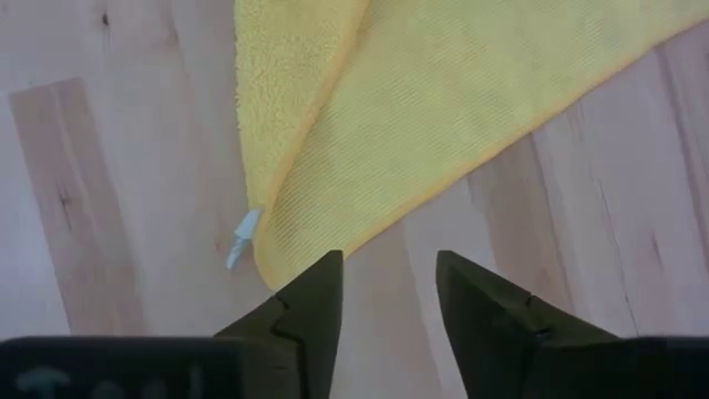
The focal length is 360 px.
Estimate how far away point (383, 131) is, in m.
0.186
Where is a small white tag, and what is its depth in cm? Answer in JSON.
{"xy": [246, 238], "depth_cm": 18.4}
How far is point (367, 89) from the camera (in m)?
0.185
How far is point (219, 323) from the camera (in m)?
0.184
